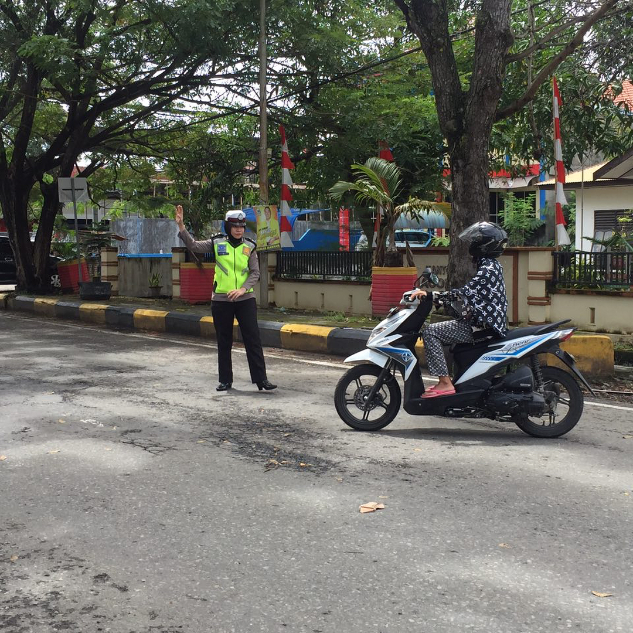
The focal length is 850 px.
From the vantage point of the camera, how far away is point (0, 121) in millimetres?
20375

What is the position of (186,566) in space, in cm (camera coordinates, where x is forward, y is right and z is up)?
(387, -59, -113)

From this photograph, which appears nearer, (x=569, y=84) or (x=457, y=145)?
(x=457, y=145)

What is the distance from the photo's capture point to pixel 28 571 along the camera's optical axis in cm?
382

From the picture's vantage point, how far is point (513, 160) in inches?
796

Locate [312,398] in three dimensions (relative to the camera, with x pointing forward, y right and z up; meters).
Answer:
(8.24, -0.04, -0.79)

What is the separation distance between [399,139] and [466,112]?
20.2ft

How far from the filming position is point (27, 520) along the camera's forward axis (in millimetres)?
4496

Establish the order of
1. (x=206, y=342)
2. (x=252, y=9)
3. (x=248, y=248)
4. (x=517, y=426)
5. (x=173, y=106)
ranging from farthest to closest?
(x=173, y=106) > (x=252, y=9) > (x=206, y=342) > (x=248, y=248) > (x=517, y=426)

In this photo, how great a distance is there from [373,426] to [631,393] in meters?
3.39

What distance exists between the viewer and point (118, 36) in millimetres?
17047

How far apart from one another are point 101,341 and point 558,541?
393 inches

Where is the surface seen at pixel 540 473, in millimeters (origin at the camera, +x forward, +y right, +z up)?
(5473, 1435, -1006)

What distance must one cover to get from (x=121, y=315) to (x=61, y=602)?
42.7 feet

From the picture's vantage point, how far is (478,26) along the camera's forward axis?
10.4 meters

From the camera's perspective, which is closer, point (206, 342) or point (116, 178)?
point (206, 342)

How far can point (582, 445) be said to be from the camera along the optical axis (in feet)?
20.7

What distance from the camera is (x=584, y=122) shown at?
14484 millimetres

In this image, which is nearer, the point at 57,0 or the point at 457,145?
the point at 457,145

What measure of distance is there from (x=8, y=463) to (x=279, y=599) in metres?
2.82

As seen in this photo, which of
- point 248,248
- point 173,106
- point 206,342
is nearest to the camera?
point 248,248

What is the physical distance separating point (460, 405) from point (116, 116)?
17726mm

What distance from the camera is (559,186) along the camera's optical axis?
11.9 metres
